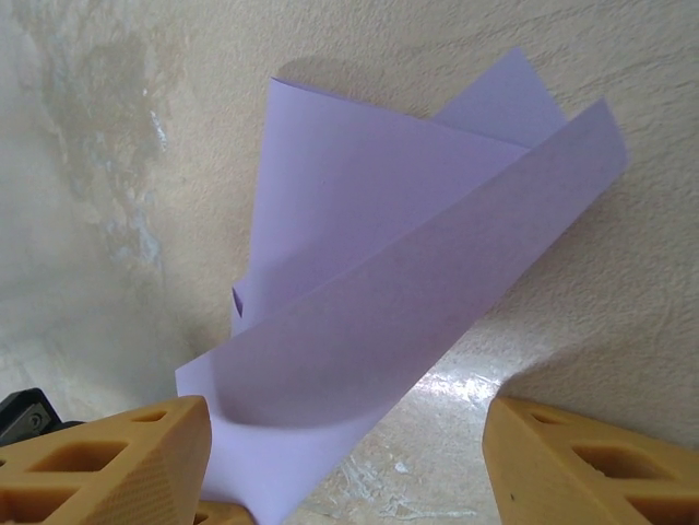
**Question:** Straight-line distance, the folded lavender paper at <404, 273> to pixel <111, 310>? Roughly is fine.
**Answer:** 159 mm

**Question:** Say whether pixel <333, 48> is located less than 70 mm from the camera that shot this.
**Answer:** No

**Question:** Not the pixel distance, the real one: how far is pixel <679, 277> from pixel <24, 253>? Roughly is fine.
**Answer:** 285 mm

**Question:** Depth comparison between pixel <395, 371> and pixel <104, 331>: which is farther?
**Answer:** Pixel <104, 331>

